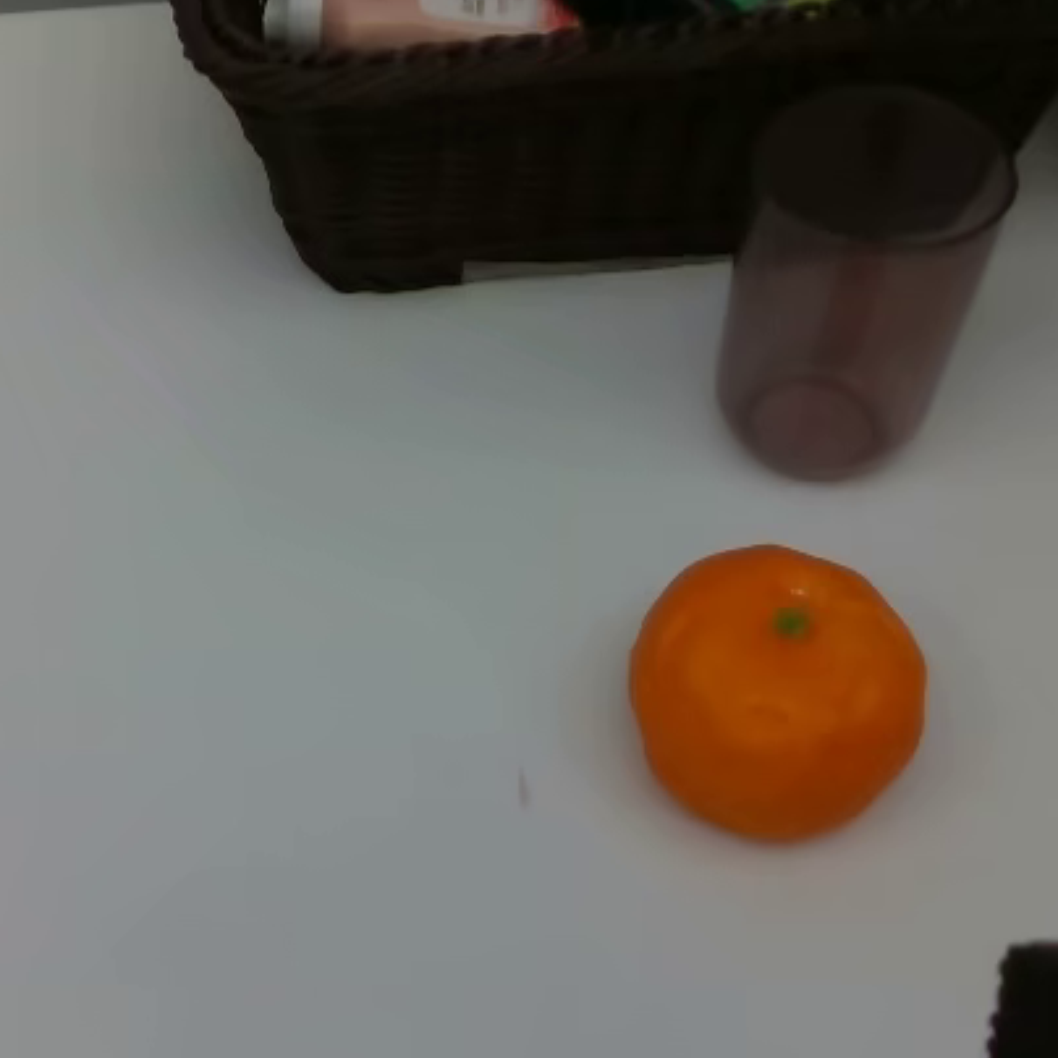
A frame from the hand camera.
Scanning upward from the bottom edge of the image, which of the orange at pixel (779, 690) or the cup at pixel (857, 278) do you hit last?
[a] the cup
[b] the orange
[a] the cup
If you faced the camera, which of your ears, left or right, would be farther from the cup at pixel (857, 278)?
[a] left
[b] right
[b] right
